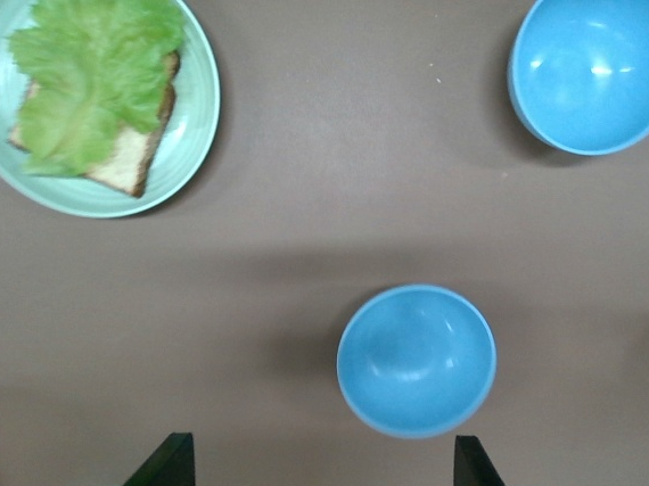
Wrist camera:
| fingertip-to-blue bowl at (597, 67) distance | 384mm |
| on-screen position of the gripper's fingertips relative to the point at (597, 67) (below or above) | below |
